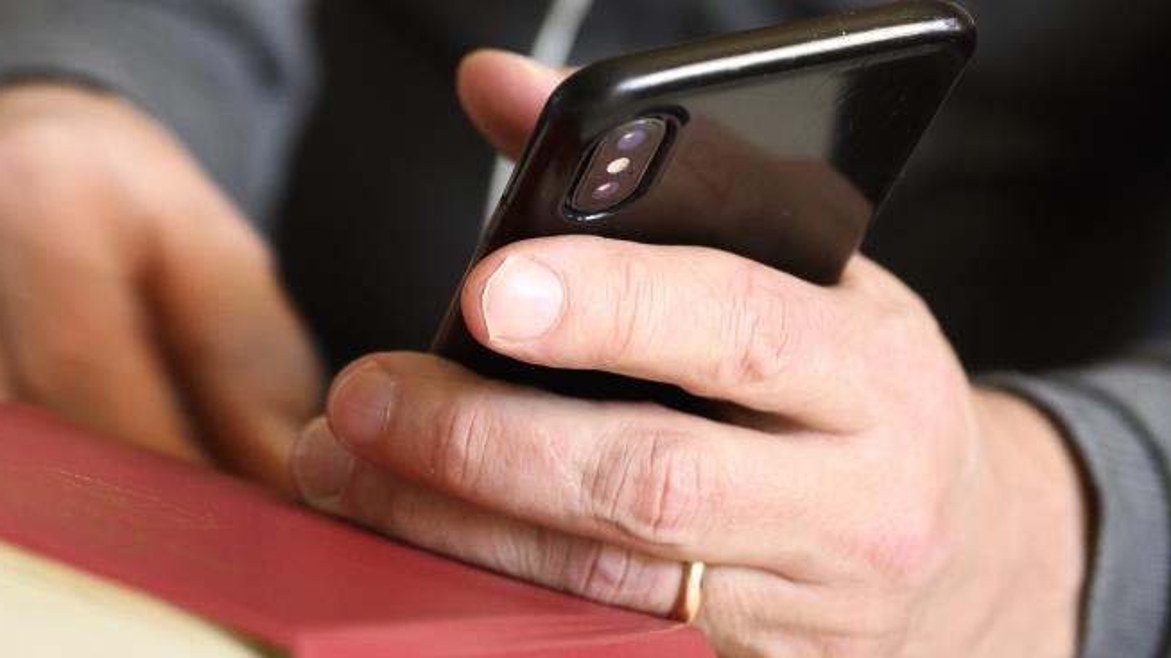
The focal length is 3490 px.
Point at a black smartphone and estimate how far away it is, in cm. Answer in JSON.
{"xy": [727, 151], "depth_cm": 56.1}
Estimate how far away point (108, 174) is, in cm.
84.8
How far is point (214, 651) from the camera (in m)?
0.49
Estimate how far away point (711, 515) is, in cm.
58.5
